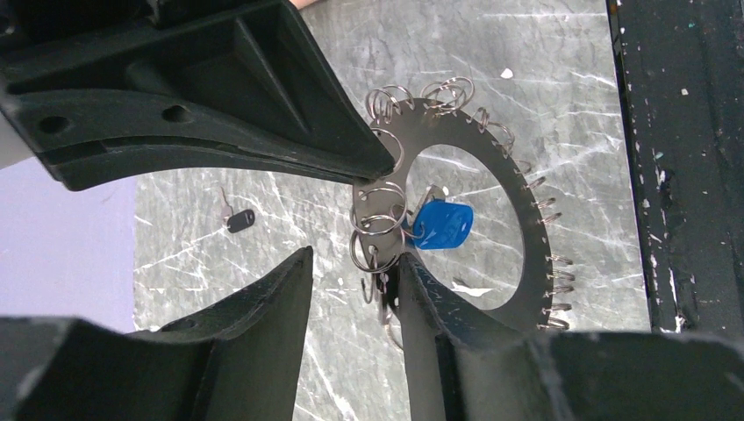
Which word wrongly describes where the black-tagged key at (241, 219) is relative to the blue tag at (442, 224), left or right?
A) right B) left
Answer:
A
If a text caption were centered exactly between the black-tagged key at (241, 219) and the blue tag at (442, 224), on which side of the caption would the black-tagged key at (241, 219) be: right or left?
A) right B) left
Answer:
B
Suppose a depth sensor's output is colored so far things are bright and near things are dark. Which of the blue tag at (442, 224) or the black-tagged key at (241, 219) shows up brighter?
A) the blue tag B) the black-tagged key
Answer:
B
